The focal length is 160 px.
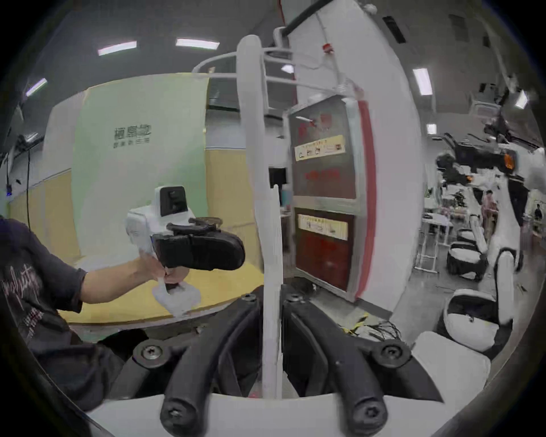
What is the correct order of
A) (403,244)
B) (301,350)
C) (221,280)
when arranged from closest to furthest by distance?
(301,350)
(221,280)
(403,244)

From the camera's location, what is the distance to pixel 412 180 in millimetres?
732

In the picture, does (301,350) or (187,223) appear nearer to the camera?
(301,350)

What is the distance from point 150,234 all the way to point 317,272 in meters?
1.302

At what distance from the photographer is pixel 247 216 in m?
1.375

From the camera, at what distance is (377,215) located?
96.8 centimetres

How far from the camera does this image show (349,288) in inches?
40.19

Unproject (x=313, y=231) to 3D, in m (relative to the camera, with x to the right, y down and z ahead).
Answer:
(0.311, 0.096, 1.227)

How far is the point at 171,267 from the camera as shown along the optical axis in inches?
5.70

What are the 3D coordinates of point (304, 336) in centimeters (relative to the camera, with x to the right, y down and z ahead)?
(1.5, 5.4, 6.1)

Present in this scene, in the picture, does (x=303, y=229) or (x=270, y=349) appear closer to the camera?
(x=270, y=349)

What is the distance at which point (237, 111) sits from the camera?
15.428 feet

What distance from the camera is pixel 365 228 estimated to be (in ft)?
2.865

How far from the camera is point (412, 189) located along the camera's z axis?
0.744 metres

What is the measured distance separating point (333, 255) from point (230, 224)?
0.836 meters

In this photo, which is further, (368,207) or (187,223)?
(368,207)

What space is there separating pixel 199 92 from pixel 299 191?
1167mm

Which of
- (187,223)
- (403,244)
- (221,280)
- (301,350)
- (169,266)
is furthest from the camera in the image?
(403,244)

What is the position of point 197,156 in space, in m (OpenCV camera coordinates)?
(-0.550, -0.456, 1.047)

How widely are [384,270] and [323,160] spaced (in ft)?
2.943

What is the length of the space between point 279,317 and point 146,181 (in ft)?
3.990

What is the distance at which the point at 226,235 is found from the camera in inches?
5.75

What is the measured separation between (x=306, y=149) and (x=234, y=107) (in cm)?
480.9
